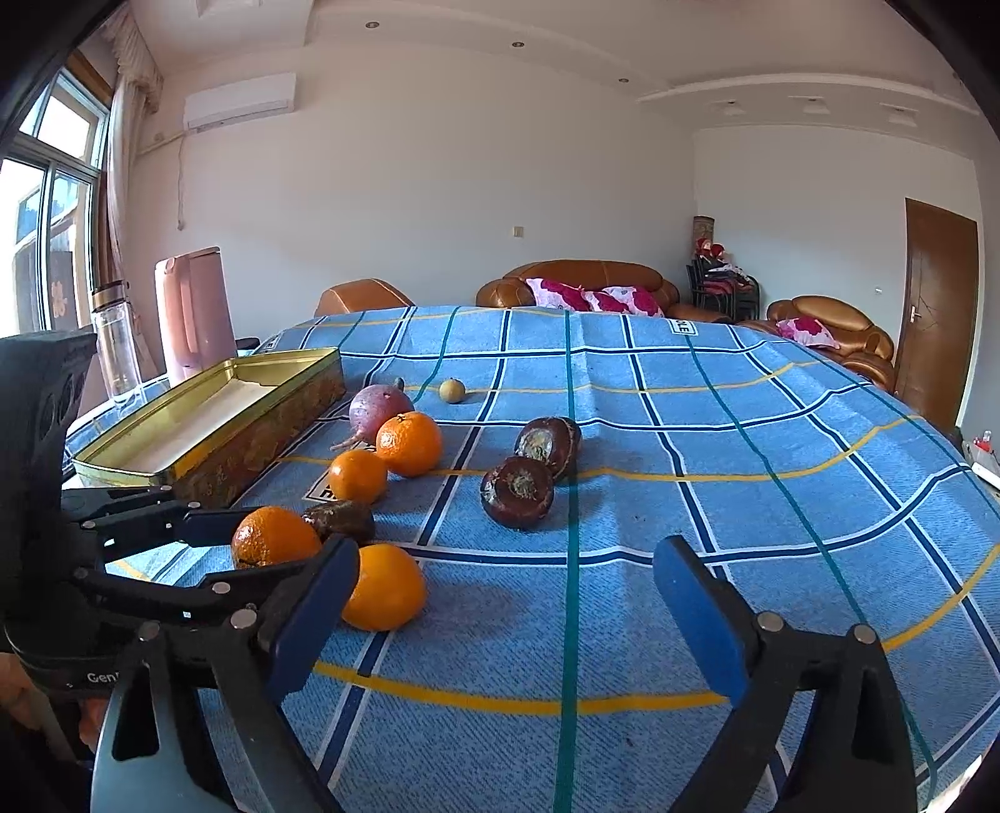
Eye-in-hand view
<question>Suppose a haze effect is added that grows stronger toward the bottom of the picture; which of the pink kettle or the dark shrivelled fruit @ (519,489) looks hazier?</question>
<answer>the dark shrivelled fruit</answer>
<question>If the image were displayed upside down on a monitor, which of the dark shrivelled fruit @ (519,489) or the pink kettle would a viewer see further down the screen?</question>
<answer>the pink kettle</answer>
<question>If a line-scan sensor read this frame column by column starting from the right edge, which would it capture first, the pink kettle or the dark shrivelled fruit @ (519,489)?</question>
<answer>the dark shrivelled fruit</answer>
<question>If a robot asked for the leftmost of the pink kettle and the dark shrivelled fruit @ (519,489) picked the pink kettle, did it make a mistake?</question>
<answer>no</answer>
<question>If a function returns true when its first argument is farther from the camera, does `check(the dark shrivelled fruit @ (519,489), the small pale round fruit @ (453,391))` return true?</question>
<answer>no</answer>
